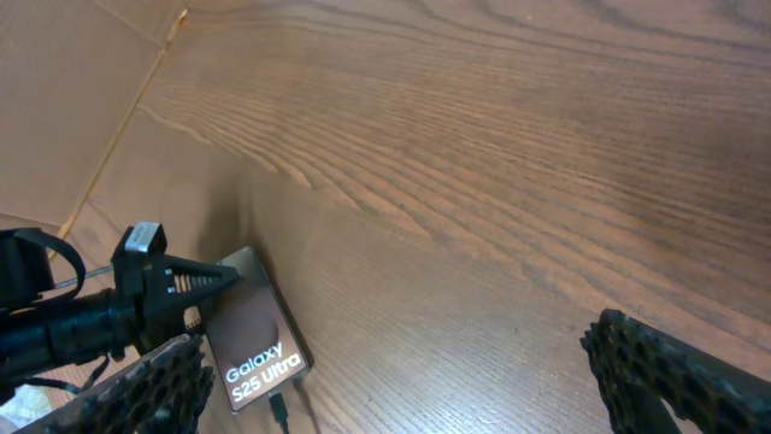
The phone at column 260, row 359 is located 32.5 centimeters from the end effector's fingertips.
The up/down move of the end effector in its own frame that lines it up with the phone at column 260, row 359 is 21.4 centimeters down.
